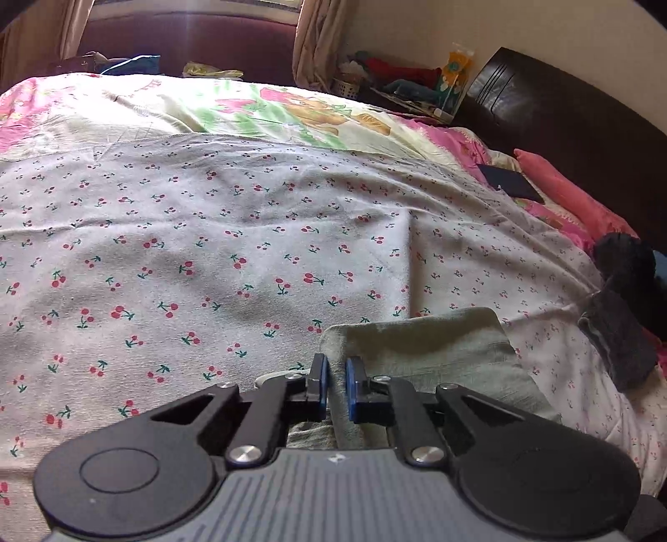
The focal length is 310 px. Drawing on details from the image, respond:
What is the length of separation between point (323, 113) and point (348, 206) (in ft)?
1.397

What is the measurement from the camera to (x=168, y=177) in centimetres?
30.9

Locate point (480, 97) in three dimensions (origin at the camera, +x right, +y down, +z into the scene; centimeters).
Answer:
(73.6, -98.5, 124.4)

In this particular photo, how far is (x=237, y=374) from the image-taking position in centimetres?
18.4

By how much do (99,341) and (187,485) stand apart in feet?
0.537

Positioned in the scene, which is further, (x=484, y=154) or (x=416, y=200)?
(x=484, y=154)

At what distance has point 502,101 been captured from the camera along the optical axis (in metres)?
1.131

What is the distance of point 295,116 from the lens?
0.593 metres

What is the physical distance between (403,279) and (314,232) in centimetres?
10.4

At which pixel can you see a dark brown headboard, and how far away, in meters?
(575, 125), 0.835 meters

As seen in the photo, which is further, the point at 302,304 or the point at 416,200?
the point at 416,200

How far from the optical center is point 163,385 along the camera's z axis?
0.517ft

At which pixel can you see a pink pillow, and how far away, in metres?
(567, 192), 0.665 metres

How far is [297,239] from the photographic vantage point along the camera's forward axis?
0.300 meters

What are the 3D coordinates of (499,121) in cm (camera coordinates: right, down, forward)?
(76.8, -79.5, 116.1)

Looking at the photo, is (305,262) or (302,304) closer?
(302,304)

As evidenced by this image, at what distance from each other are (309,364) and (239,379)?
0.170 feet

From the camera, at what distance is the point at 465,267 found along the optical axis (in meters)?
0.374

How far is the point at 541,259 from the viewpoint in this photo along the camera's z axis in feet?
1.468
